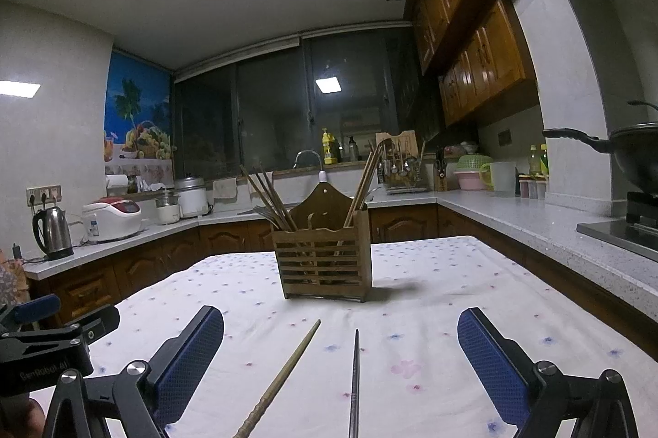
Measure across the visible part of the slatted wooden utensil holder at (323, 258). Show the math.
Actual span ≈ 18.9 cm
Edge pixels: (321, 183), (321, 297)
Span in pixels = 297 - 183 = 114 px
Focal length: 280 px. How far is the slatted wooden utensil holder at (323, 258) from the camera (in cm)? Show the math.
Distance from the camera = focal length × actual span / span in pixels = 280 × 18.9 / 114 = 46.4 cm
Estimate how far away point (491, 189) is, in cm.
143.3
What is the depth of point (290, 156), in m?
2.181
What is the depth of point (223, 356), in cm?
28.5
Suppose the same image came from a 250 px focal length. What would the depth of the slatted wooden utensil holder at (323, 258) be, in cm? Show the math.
Distance from the camera = focal length × actual span / span in pixels = 250 × 18.9 / 114 = 41.4 cm
